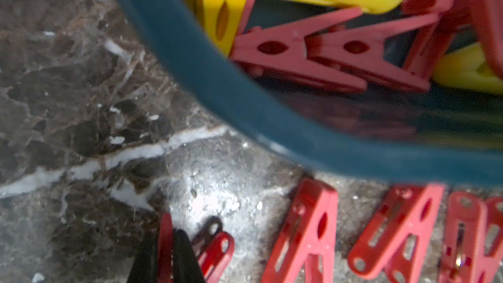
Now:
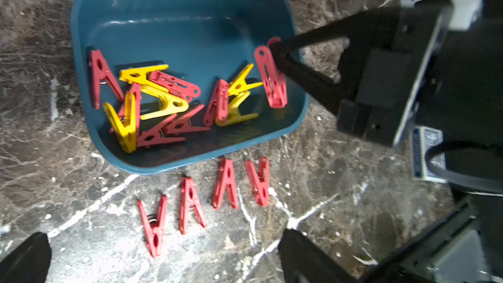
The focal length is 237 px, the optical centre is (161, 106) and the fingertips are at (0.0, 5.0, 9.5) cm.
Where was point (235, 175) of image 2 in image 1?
[434, 220]
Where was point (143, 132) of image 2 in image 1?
[257, 28]
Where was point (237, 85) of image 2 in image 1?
out of view
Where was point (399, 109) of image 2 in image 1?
out of view
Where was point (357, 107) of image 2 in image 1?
out of view
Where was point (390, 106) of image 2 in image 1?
out of view
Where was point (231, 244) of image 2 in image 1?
out of view
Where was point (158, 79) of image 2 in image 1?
out of view
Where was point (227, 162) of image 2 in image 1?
[432, 186]
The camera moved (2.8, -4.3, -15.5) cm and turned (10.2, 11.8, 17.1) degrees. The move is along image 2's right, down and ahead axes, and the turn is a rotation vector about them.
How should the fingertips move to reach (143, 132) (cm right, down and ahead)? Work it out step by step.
Match in image 1: (257, 28)
Lens distortion: small
With the camera's turn undone = (257, 28) rotated by (-10.2, -11.8, -17.1) degrees = (183, 59)
Disparity in y = 59 - 132 = -73 px
Pixels from centre = 59 - 106 = -47 px
Depth = (focal length × move down - pixels from centre × move ahead) / disparity = (237 × (-4.3) - (-47) × (-15.5)) / (-73) = (-1019.1 - 728.5) / (-73) = -1747.6 / (-73) = 23.9 cm
Right of the camera = (x - centre x) × depth / focal length = (143 - 161) × 23.9 / 237 = -1.8 cm
Down from the camera = (y - centre y) × depth / focal length = (132 - 106) × 23.9 / 237 = 2.6 cm
Offset = (right, down, depth) - fingertips = (-1.8, 2.6, 23.9) - (0.0, 5.0, 9.5) = (-1.8, -2.4, 14.4) cm
Between the fingers? no
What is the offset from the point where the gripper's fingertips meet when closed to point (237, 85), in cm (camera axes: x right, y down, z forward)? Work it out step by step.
Match in image 1: out of view, so can't triangulate
Estimated depth ≈ 30.0 cm
Right of the camera ≈ 9.6 cm
Down from the camera ≈ -2.5 cm
Offset = (right, down, depth) - fingertips = (9.6, -2.5, 30.0) - (0.0, 5.0, 9.5) = (9.6, -7.5, 20.5) cm
Between the fingers? no
